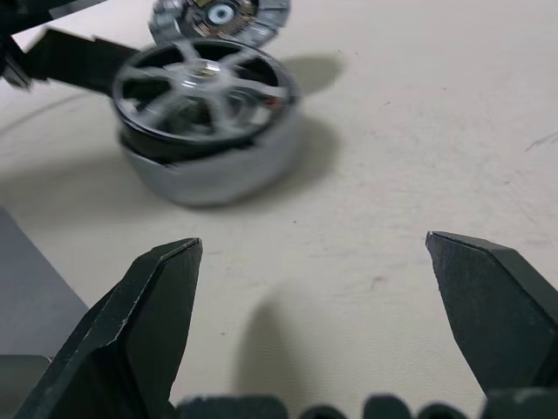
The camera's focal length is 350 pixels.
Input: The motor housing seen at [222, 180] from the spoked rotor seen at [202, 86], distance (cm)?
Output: 4.6 centimetres.
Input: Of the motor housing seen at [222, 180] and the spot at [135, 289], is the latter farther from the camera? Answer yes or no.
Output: No.
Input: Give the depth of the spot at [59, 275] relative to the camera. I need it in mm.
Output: 143 millimetres.
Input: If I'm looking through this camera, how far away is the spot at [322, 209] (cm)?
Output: 14.8 centimetres.
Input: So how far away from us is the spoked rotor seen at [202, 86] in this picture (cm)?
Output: 15.8 centimetres.
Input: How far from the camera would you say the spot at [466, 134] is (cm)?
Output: 16.4 centimetres.
